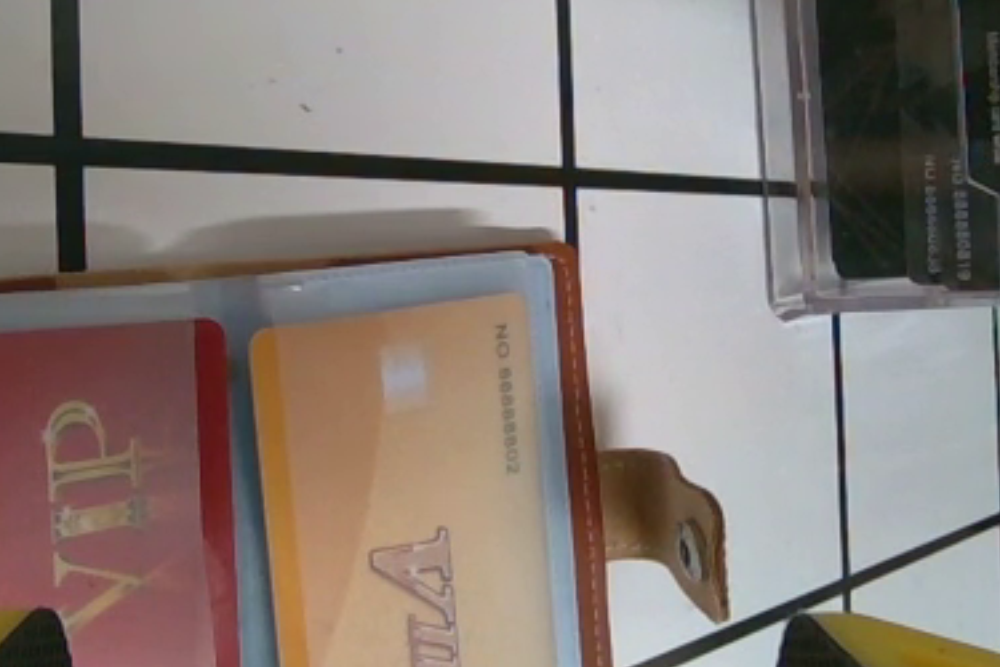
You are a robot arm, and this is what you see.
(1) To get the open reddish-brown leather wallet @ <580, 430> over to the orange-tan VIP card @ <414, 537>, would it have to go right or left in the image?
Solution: left
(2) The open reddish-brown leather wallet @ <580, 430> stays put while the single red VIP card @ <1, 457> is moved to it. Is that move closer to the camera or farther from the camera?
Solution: farther
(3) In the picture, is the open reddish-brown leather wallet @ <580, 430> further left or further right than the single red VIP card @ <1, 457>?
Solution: right
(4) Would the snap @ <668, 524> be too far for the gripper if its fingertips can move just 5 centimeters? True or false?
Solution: true
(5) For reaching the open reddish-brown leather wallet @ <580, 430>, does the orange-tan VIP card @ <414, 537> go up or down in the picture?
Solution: up
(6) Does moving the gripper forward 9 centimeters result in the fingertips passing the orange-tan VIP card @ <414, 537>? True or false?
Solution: true
